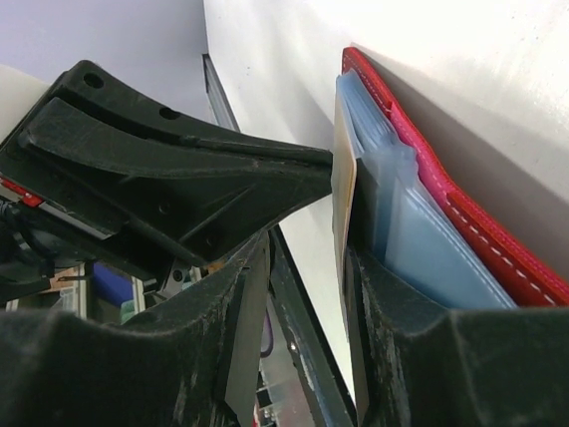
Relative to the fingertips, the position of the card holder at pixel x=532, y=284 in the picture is lower.
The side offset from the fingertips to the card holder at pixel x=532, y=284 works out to 5 centimeters to the right.
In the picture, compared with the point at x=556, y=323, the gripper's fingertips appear higher.
